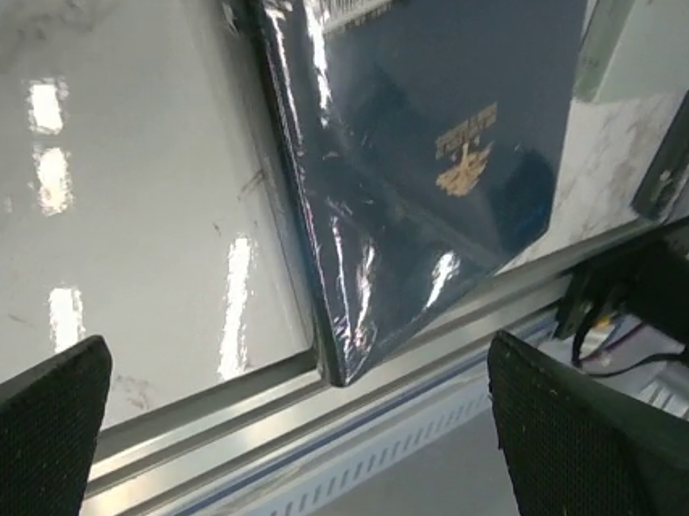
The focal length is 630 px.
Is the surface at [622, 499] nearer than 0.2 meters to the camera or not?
Yes.

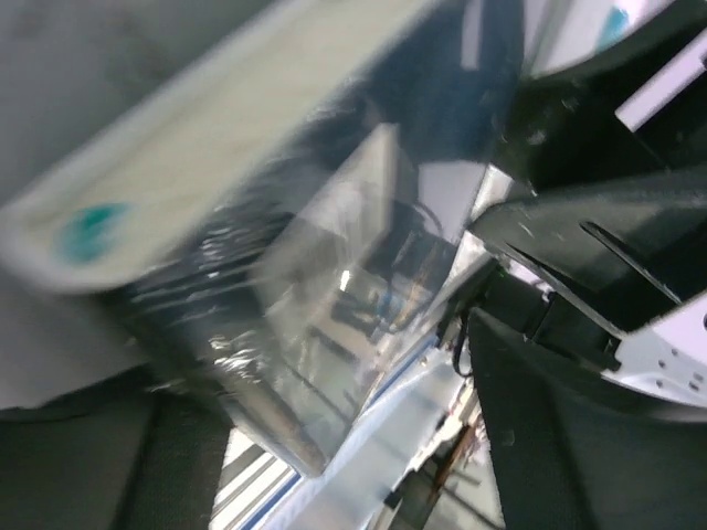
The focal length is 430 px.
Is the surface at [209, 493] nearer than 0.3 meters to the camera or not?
Yes.

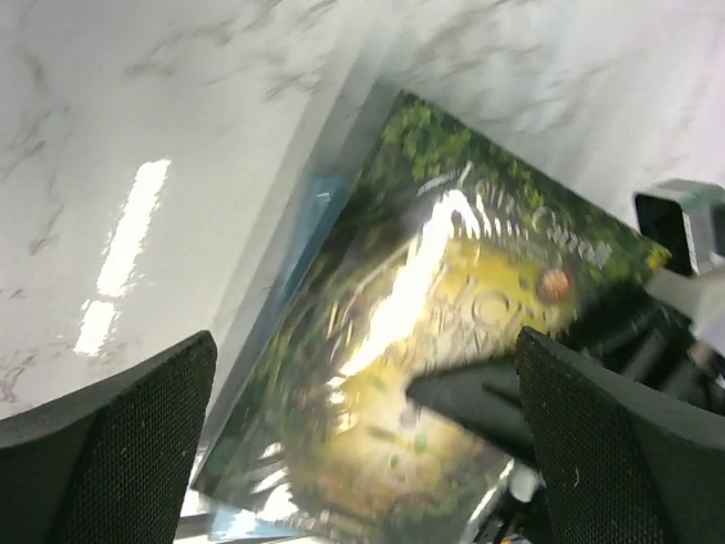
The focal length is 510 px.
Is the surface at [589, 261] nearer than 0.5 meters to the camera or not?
Yes.

